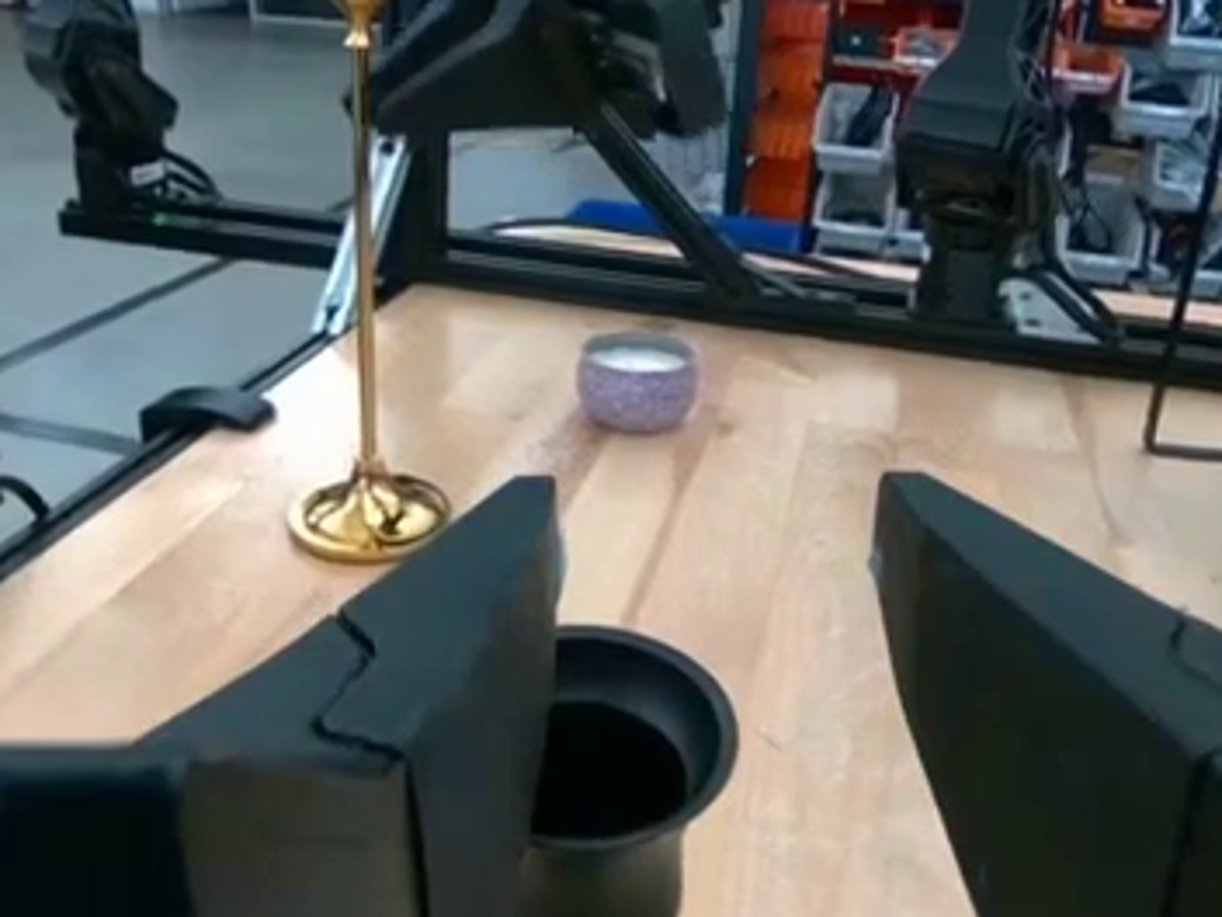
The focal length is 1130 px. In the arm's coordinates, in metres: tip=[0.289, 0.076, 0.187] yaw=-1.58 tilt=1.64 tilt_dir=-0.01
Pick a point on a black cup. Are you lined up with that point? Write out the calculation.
Black cup: at (643, 734)
Where the gripper would land, going straight down: (696, 724)
Error right in the image ≈ -0.005 m
Error up in the image ≈ 0.005 m
Image right, in the arm's axes = (cos(yaw), sin(yaw)) = (cos(-1.58), sin(-1.58)) = (-0.009, -1.000)
Image up, in the arm's axes = (-sin(yaw), cos(yaw)) = (1.000, -0.009)
Move = error right * image right + error up * image up = -0.005 * (-0.009, -1.000) + 0.005 * (1.000, -0.009) = (0.005, 0.005) m
New position = tip + move = (0.289, 0.076) + (0.005, 0.005) = (0.294, 0.081) m
Distance to move = sqrt(0.005^2 + 0.005^2) = 0.007 m
Lined up (within 0.02 m)? 0.007 < 0.02, so yes
